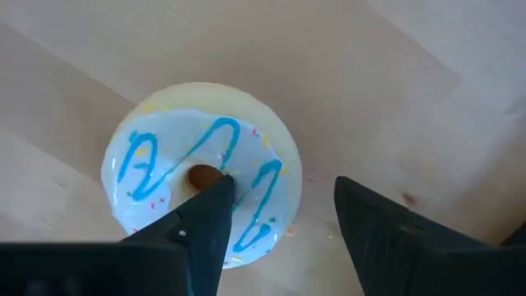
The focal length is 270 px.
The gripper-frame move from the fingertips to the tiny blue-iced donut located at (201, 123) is three centimetres to the left, three centimetres up and one centimetre back.
